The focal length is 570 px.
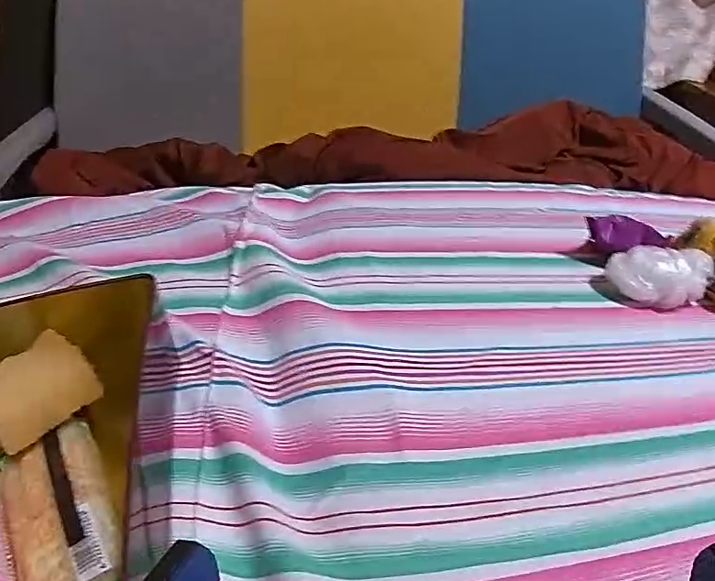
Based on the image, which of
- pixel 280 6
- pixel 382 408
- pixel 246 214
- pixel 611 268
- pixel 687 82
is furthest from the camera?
pixel 687 82

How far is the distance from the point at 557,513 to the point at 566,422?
5.8 centimetres

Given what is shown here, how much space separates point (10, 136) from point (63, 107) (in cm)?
12.4

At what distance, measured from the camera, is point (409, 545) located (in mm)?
203

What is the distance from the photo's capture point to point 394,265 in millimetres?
380

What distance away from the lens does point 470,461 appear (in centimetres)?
23.9

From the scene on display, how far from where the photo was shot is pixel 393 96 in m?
0.95

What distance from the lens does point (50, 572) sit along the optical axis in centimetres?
17.4

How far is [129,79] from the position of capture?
0.92 m

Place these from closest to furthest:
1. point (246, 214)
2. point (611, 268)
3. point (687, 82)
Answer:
point (611, 268)
point (246, 214)
point (687, 82)

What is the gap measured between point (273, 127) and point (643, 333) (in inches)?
31.15

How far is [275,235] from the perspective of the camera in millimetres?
415

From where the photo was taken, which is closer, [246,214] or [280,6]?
[246,214]

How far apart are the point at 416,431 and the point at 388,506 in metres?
0.04

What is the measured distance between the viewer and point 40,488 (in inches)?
8.12

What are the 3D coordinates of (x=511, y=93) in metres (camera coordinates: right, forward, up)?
(0.265, 0.961, 0.366)

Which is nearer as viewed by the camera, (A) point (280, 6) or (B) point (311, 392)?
(B) point (311, 392)

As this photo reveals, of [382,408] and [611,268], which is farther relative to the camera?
[611,268]

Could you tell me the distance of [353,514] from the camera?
0.711 feet

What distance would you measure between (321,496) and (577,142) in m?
0.58

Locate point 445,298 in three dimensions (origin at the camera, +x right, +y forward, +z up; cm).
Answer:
(5.4, 34.9, -0.5)

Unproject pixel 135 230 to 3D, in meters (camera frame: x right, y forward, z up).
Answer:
(-0.181, 0.433, 0.053)

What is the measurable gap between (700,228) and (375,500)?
0.30 metres
